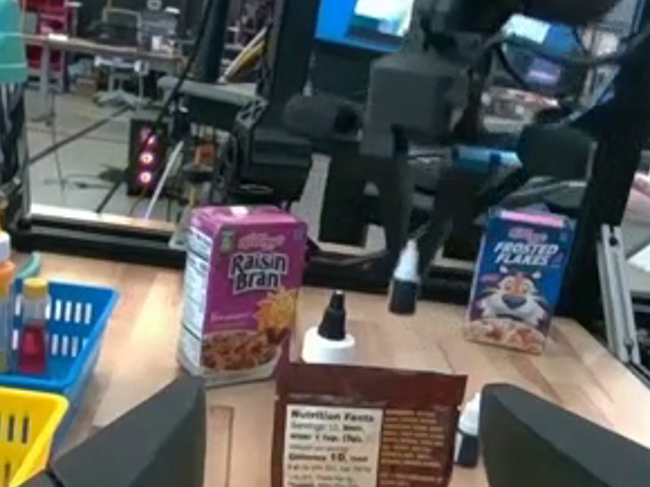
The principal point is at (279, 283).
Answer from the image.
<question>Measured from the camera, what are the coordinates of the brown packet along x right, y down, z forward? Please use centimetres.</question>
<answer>[3.5, 5.5, 28.9]</answer>
